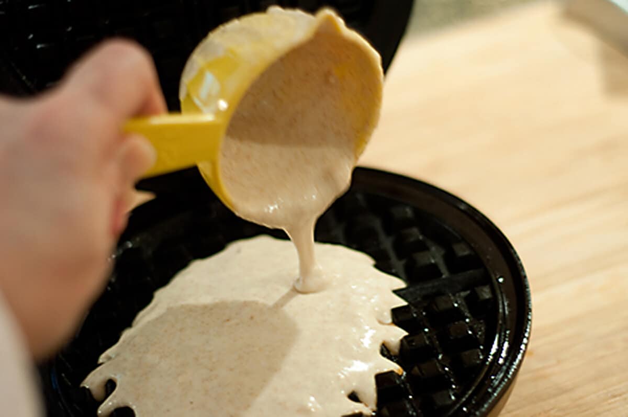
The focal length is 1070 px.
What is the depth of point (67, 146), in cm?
34.8
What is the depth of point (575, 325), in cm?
55.8
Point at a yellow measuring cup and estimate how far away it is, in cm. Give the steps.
Location: (233, 81)
Opposite edges: (150, 140), (346, 27)
Span in pixels = sqrt((346 - 150)^2 + (140 - 27)^2) = 226 px
Physical span ≈ 9.5 cm
Distance from the camera = focal length * physical span / span in pixels = 1070 * 9.5 / 226 = 45.0 cm
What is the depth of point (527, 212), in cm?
64.6
